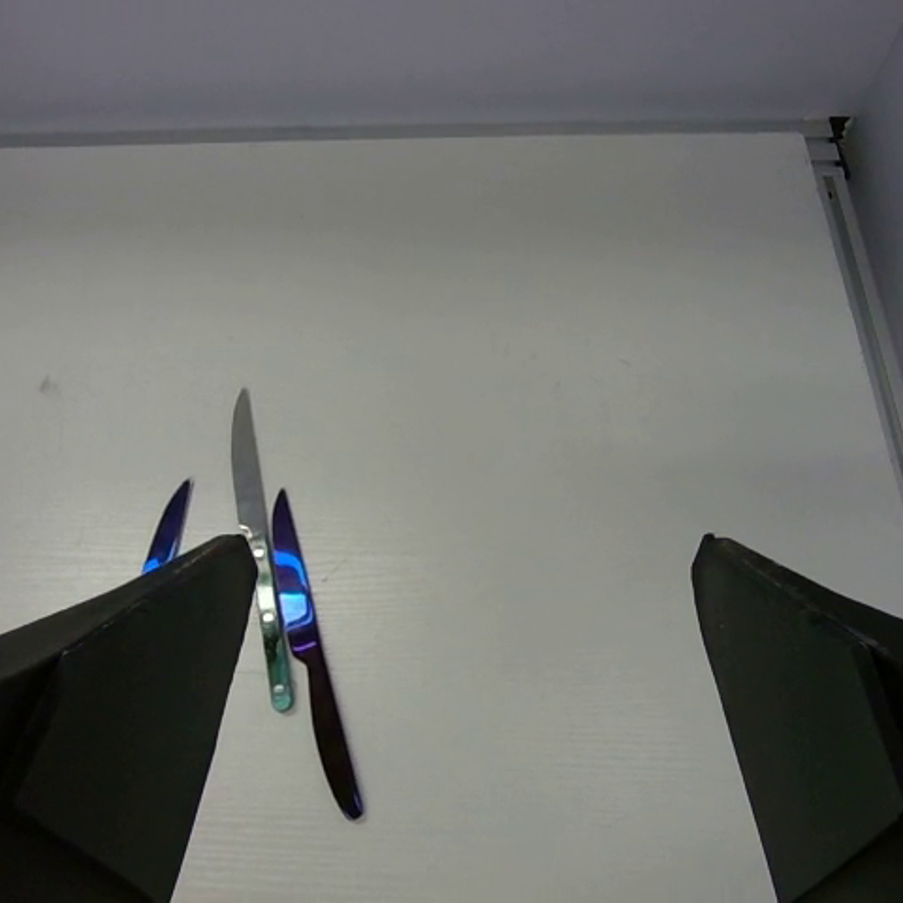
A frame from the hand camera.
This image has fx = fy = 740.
Operator: Would the teal-handled silver knife at <245, 461> have a bigger row number than the dark blue knife at <296, 602> in an image array where row 0 is the top?
Robot: No
Operator: From the camera's view, which way would the dark blue knife at <296, 602> have to be slid to move it toward the gripper, left or right?
Robot: Right
Operator: If the gripper must avoid moving toward the dark blue knife at <296, 602>, should it shift left or right in the camera image?
Robot: Right
